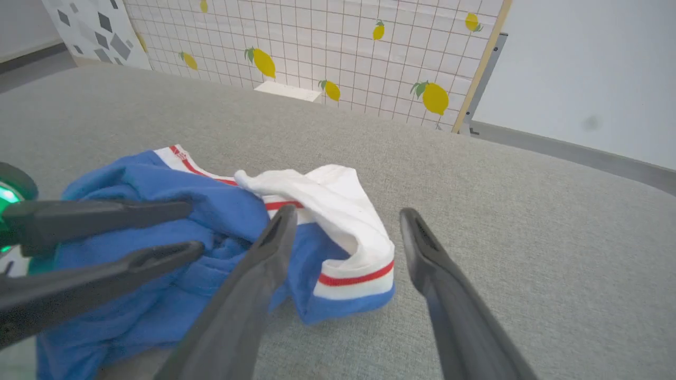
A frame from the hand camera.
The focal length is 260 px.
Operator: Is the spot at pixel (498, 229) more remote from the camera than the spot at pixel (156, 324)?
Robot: Yes
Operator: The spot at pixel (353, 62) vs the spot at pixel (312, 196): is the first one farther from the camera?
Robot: Yes
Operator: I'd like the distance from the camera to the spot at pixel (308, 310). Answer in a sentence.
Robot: The spot at pixel (308, 310) appears at a camera distance of 5.2 inches.
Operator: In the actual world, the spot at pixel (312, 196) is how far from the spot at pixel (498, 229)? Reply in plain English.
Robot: Straight-line distance, the spot at pixel (312, 196) to the spot at pixel (498, 229): 6.7 inches.
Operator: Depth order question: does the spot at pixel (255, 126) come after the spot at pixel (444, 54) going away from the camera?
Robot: No
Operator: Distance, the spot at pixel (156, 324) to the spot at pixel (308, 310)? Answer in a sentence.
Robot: Going straight from the spot at pixel (156, 324) to the spot at pixel (308, 310) covers 3.2 inches.
